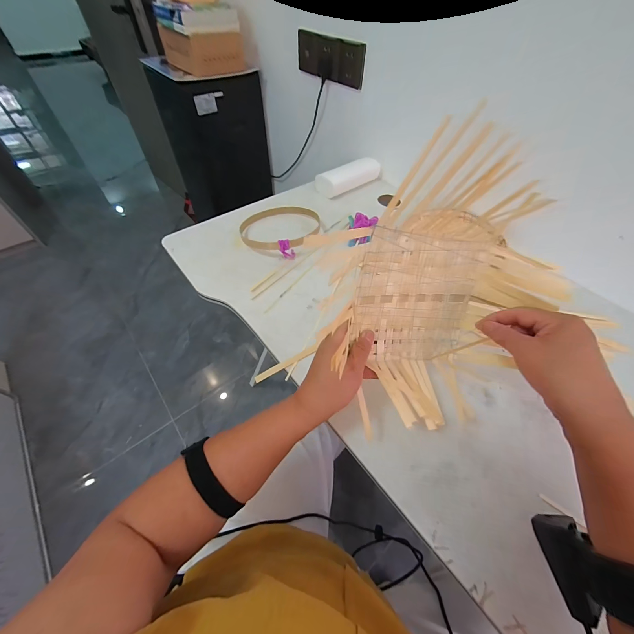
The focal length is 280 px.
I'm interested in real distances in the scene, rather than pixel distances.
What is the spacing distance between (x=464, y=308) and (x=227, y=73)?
3.416ft

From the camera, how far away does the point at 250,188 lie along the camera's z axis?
1.172m

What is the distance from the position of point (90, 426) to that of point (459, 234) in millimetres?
1365

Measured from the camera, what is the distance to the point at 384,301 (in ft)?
1.072

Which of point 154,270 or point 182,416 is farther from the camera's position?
point 154,270

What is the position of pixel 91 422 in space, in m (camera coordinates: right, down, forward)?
(-0.871, 0.407, 1.069)

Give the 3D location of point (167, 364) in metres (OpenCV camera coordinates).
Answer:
(-0.668, 0.214, 1.241)

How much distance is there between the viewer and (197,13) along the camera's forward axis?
0.769 meters

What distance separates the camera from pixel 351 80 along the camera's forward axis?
70.6 cm

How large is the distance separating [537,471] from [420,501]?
152 millimetres

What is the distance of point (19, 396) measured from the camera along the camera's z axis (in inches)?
43.95

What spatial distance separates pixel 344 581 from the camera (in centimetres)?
30.4

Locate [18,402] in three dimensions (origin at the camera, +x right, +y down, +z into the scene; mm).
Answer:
(-1194, 342, 1107)

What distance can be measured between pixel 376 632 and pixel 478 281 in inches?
15.04

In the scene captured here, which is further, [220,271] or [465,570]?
[220,271]

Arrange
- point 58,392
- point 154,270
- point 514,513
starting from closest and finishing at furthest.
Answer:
point 514,513
point 58,392
point 154,270

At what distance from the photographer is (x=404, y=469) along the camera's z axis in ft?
1.136

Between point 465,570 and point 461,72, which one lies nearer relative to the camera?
point 465,570

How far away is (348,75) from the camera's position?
0.705 meters

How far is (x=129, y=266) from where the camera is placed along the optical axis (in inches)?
72.47

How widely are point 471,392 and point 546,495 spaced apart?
0.135 metres

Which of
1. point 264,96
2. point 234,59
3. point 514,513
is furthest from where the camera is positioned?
point 264,96

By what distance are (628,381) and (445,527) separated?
417mm
